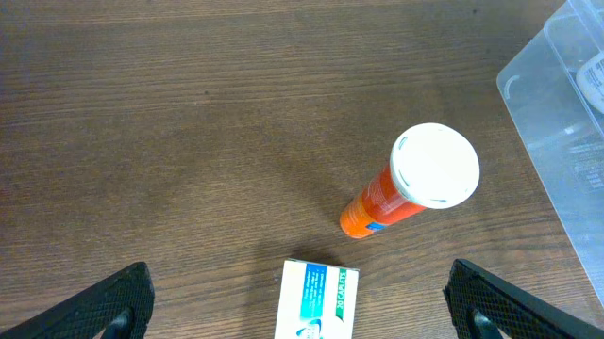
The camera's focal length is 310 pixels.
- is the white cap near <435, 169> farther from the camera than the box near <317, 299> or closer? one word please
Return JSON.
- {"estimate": "closer"}
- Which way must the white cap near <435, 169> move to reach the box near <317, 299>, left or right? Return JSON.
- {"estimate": "left"}
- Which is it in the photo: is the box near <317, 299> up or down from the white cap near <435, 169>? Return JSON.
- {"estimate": "down"}
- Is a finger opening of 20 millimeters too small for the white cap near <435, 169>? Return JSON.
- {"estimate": true}
